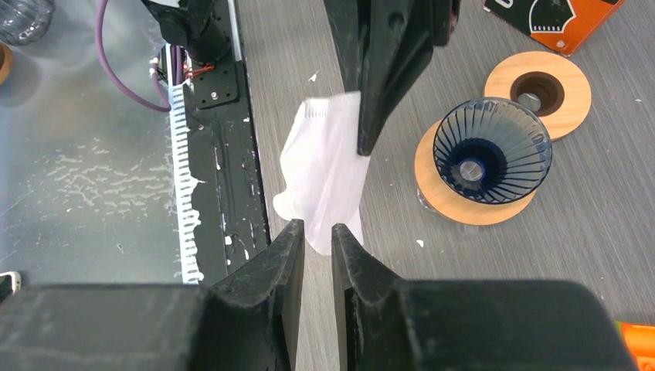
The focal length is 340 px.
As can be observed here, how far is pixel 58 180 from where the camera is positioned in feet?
1.74

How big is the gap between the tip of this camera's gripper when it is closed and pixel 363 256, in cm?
5.1

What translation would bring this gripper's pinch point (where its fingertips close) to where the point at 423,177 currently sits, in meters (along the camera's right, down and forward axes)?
(0.105, -0.030, 0.191)

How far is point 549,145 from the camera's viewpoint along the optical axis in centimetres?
27.3

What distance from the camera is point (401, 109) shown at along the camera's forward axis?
461mm

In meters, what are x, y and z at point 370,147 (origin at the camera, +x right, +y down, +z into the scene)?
(0.030, -0.027, 0.211)

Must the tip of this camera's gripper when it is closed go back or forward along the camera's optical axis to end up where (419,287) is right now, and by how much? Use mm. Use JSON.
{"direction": "back", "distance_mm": 115}

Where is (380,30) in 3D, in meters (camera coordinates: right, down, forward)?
(0.028, -0.079, 0.165)

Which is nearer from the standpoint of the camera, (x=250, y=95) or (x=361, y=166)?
(x=361, y=166)

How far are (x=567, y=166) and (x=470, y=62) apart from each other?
0.18 meters

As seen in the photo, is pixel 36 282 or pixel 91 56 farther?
pixel 91 56

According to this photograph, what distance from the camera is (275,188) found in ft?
1.54

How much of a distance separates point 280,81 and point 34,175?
0.43m

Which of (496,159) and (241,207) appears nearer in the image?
(496,159)

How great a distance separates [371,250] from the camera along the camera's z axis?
1.404 ft

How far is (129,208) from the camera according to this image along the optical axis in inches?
19.60

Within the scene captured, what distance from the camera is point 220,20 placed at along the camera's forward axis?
0.54m

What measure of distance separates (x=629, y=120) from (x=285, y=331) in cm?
51.8

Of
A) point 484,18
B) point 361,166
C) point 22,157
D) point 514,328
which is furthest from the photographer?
point 22,157

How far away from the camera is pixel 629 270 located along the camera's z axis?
0.37 meters

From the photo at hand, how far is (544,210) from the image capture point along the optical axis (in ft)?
1.32

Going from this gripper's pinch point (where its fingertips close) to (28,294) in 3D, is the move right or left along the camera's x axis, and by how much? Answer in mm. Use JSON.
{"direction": "left", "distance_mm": 27}

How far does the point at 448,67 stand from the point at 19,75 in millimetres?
732

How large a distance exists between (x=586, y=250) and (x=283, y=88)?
0.44m

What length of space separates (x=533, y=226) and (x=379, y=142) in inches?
8.45

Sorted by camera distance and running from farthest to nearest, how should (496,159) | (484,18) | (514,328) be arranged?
(484,18)
(496,159)
(514,328)

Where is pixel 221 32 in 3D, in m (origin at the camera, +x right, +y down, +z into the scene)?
(-0.156, -0.239, 0.506)
